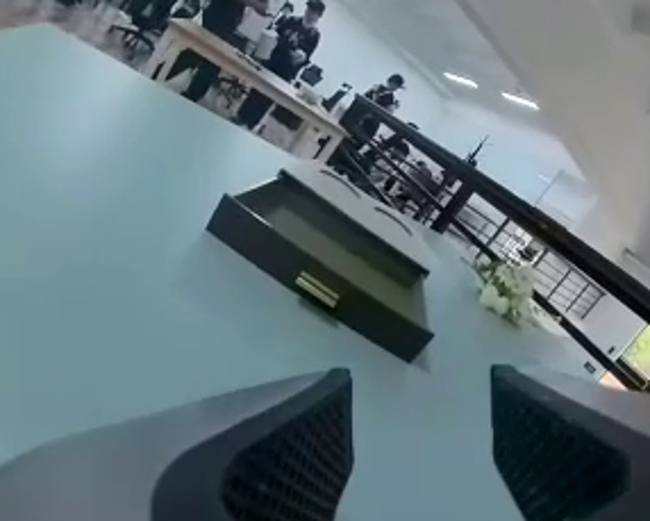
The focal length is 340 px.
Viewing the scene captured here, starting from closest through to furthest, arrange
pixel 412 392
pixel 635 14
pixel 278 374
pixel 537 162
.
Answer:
pixel 278 374 → pixel 412 392 → pixel 635 14 → pixel 537 162

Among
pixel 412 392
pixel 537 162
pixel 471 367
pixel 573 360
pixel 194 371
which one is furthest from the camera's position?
pixel 537 162

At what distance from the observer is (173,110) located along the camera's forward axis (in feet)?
1.687

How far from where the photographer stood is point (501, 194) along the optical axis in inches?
45.17

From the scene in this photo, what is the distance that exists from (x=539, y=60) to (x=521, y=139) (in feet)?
7.687

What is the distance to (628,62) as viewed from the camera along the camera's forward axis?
2.583m

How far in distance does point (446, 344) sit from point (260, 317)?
244mm

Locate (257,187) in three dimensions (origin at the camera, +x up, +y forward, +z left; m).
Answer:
(0.077, 0.373, 0.074)

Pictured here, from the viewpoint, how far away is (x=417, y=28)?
14.702ft

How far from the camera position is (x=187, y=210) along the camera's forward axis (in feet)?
1.080

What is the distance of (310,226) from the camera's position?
445mm

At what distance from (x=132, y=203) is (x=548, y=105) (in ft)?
12.363

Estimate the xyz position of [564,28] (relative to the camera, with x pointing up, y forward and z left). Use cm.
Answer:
(219.9, 224.4, -217.3)

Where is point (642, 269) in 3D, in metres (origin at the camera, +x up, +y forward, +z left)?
(-0.326, 3.898, -4.819)

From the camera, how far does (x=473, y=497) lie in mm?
215

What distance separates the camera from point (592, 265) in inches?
31.75

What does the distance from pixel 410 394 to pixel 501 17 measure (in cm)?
308.6

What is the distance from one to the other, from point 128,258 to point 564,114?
13.297 feet

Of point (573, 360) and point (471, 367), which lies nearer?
point (471, 367)

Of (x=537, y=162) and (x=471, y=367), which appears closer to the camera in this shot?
(x=471, y=367)

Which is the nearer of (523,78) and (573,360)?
(573,360)

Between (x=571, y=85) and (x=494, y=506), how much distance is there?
3.967m

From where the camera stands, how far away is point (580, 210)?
13.030ft
